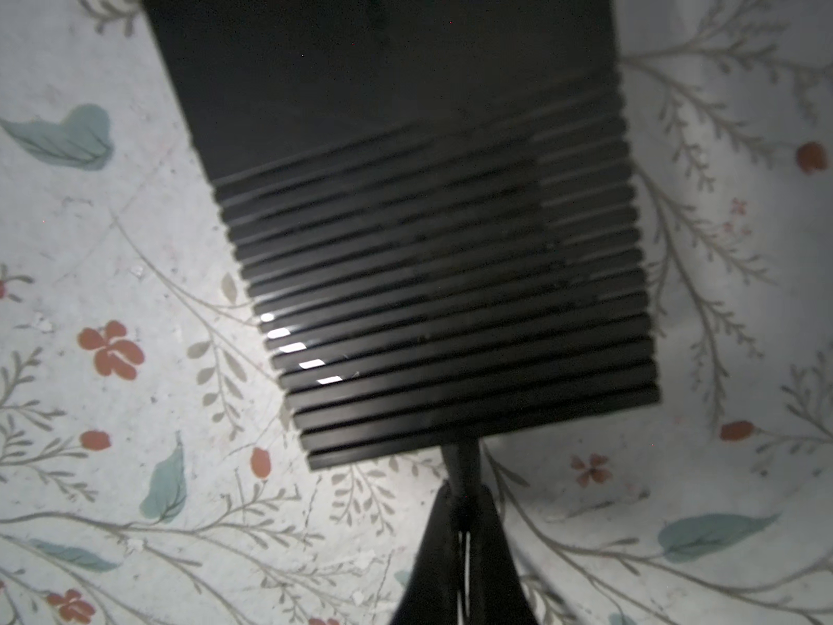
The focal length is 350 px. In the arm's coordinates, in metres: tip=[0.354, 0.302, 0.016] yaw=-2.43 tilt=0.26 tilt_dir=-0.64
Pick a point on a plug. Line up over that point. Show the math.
Plug: pixel (461, 465)
Going straight down, the gripper lands at: (462, 491)
Offset right in the image ≈ 0.000 m
Offset up in the image ≈ 0.017 m
Image right, in the arm's axes = (cos(yaw), sin(yaw)) = (cos(-2.43), sin(-2.43)) = (-0.757, -0.653)
Image up, in the arm's axes = (-sin(yaw), cos(yaw)) = (0.653, -0.757)
Move = offset right · image right + offset up · image up = 0.000 · (-0.757, -0.653) + 0.017 · (0.653, -0.757) = (0.011, -0.013) m
Goal = tip + move = (0.354, 0.302) + (0.011, -0.013) = (0.365, 0.289) m
Distance to move = √(0.011² + (-0.013)²) = 0.017 m
Lined up before moving (within 0.02 m)? 0.017 < 0.02, so yes
